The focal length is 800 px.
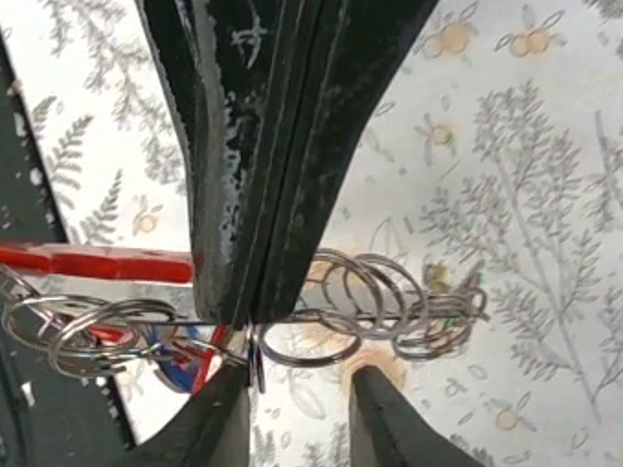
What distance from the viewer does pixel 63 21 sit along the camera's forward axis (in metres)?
0.372

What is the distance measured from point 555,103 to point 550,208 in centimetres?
4.6

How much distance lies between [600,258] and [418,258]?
81mm

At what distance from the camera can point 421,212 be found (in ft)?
1.184

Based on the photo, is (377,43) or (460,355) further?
(460,355)

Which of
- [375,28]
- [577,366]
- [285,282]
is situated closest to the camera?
[375,28]

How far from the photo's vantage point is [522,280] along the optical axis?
1.173 ft

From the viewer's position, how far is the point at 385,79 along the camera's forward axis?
0.362 feet

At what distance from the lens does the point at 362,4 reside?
0.103 metres

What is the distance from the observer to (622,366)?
1.163 ft

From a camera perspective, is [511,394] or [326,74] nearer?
[326,74]

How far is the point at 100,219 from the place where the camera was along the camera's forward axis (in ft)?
1.217

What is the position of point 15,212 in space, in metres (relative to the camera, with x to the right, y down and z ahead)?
(-0.139, -0.010, 0.374)

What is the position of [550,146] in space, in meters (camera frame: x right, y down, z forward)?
(0.106, -0.038, 0.357)

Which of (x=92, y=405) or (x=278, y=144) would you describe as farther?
(x=92, y=405)

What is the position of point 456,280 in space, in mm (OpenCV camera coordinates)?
(65, 22, 360)

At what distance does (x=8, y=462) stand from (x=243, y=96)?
0.323 m

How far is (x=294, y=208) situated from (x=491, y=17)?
268 millimetres

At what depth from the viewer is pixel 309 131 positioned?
0.113 meters

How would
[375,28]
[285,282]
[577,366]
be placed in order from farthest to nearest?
[577,366] → [285,282] → [375,28]

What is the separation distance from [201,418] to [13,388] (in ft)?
0.966

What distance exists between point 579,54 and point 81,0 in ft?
0.743

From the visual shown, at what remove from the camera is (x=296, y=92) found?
0.357 ft
